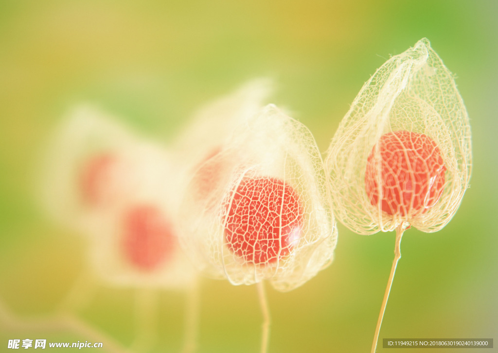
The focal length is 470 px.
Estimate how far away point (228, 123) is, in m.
0.11
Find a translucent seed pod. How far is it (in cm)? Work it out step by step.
Location: (401, 148)
Edge pixels: (376, 232), (428, 41)
Apparent span = sqrt((428 - 376)**2 + (232 - 41)**2) = 198 px
True span ~ 4.0 cm
Depth = focal length * true span / apparent span = 470 * 4.0 / 198 = 9.5 cm
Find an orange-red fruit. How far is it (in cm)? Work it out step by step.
Location: (263, 220)
Edge pixels: (253, 262), (273, 178)
Apparent span = sqrt((273 - 253)**2 + (262 - 178)**2) = 86 px
True span ~ 1.7 cm
Depth = focal length * true span / apparent span = 470 * 1.7 / 86 = 9.3 cm
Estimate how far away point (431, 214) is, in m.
0.09
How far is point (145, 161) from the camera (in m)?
0.11
